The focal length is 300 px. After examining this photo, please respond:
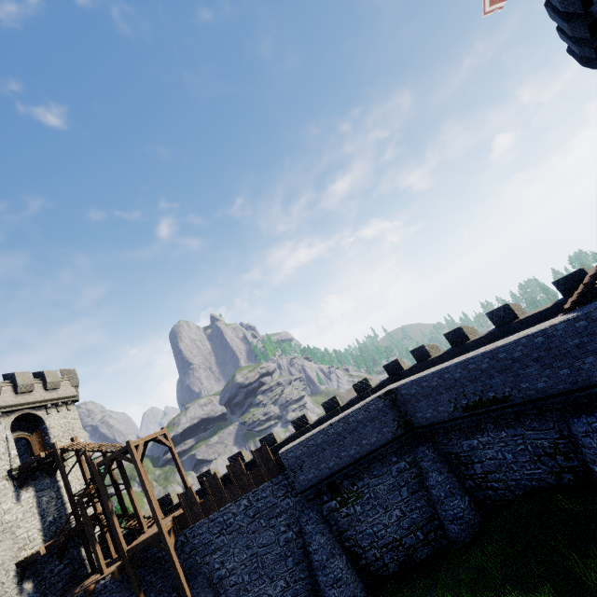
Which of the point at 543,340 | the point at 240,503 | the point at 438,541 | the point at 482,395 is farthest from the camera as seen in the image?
the point at 240,503

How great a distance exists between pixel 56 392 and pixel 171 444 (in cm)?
1385

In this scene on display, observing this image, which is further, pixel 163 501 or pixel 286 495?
pixel 163 501

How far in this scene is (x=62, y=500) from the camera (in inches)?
957

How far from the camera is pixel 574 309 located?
478 inches

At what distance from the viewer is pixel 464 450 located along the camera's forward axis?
16578 mm

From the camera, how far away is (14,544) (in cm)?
2016

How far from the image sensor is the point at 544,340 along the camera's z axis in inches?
484

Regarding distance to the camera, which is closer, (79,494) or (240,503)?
(240,503)

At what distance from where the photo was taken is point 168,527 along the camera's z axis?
64.1 ft

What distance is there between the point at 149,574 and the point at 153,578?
38 centimetres

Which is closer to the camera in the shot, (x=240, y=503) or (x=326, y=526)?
(x=326, y=526)

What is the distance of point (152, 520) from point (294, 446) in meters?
13.2

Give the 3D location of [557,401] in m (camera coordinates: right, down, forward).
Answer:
(10.87, 4.33, 12.53)

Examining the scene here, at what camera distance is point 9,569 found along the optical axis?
750 inches

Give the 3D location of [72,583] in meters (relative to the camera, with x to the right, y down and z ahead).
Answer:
(-16.44, 20.70, 21.69)

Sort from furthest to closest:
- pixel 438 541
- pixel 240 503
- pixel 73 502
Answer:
pixel 73 502, pixel 240 503, pixel 438 541

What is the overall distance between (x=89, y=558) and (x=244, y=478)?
13.6 metres

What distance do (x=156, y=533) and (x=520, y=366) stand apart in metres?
23.2

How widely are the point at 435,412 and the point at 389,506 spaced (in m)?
6.72

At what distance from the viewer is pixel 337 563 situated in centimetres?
1716

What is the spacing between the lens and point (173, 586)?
19.4 m

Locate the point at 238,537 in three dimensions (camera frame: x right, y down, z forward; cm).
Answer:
(-390, 1552, 1936)
